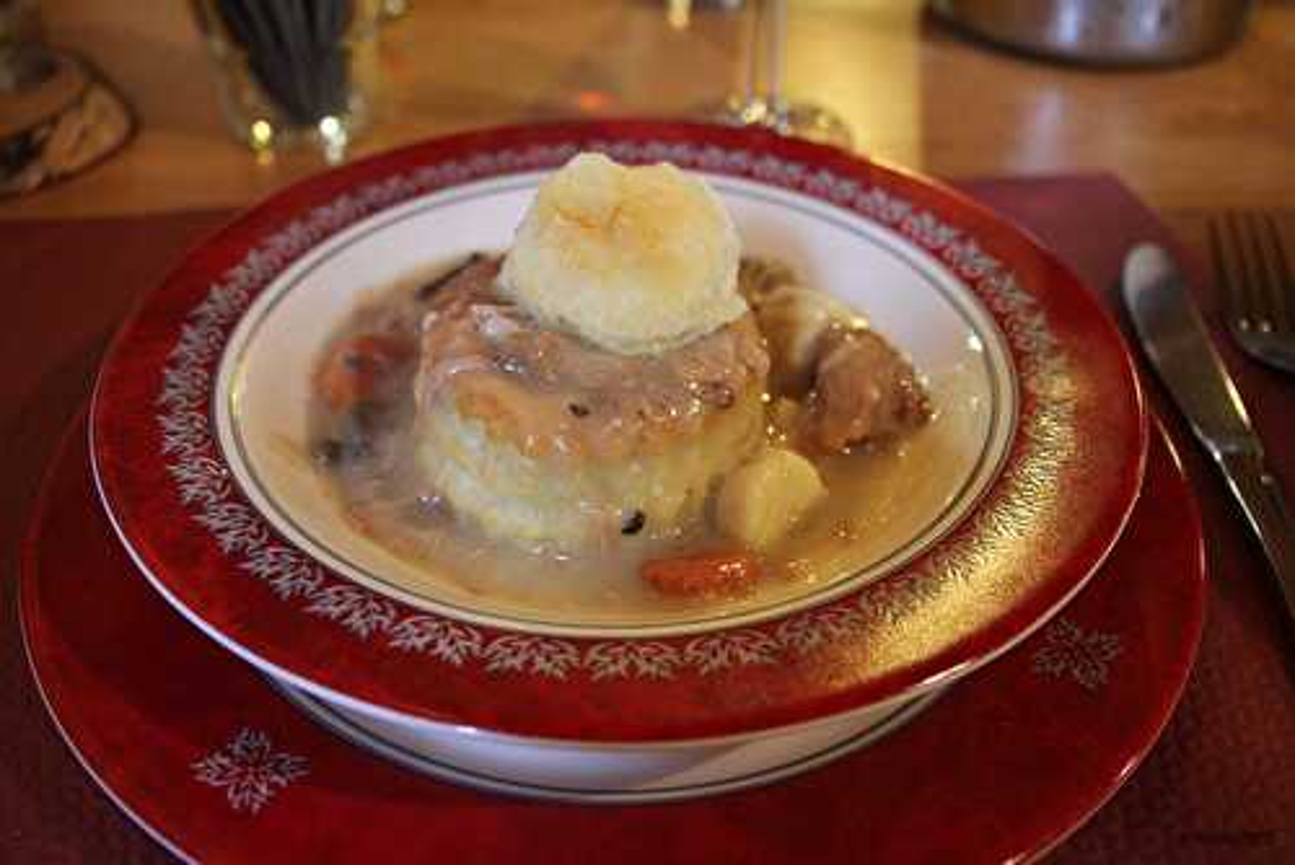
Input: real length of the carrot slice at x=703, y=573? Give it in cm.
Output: 2.7
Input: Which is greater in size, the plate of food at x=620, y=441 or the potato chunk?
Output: plate of food
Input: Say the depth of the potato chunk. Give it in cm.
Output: 45.6
